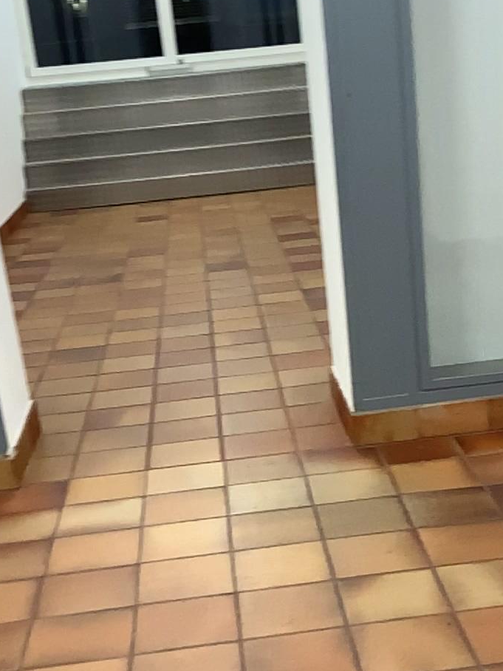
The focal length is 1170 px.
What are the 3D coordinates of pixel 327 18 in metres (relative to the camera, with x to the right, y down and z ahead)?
(0.22, -0.92, 3.52)

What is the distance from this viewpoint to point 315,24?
3.50 m

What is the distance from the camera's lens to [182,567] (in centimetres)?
307

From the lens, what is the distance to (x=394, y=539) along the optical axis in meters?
3.09

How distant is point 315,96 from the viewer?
3.61m

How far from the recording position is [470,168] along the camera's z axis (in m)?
4.05

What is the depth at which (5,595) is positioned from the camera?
3024mm

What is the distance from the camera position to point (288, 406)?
167 inches

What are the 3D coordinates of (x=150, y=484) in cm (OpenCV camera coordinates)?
(-32, 47, 367)

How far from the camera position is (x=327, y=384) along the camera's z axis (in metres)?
4.44

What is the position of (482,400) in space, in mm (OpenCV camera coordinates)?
(790, 224, 3984)

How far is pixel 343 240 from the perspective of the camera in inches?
147
